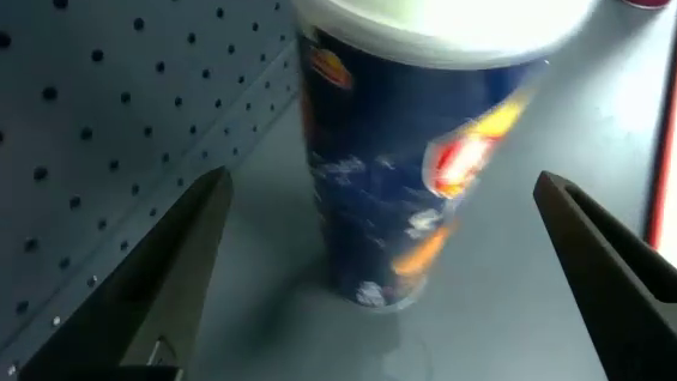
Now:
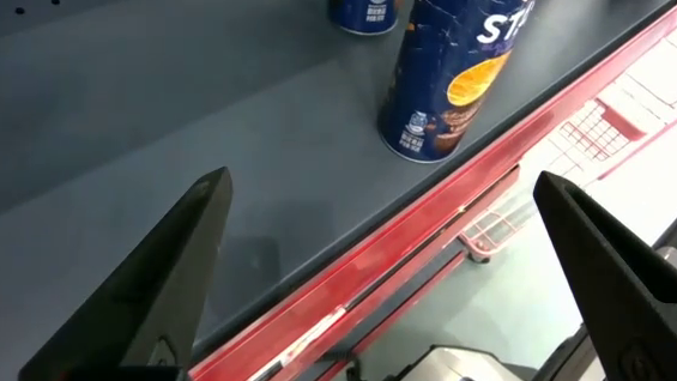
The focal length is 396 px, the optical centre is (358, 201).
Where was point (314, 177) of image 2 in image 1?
out of view
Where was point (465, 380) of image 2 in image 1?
out of view
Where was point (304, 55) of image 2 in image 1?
[362, 321]
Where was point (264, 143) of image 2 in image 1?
out of view
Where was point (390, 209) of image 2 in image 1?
out of view
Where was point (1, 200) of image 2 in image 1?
out of view
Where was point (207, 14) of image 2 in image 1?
[212, 315]
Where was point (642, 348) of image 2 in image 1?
on the gripper
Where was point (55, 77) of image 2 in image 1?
out of view
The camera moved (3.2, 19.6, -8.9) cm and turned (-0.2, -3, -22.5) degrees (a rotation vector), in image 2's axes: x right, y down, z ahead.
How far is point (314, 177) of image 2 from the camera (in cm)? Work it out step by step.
Same point in image 1: out of view, so can't triangulate
Estimated depth: about 27.8 cm
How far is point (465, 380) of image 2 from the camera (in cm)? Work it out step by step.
Same point in image 1: out of view, so can't triangulate
Estimated depth: about 98.0 cm
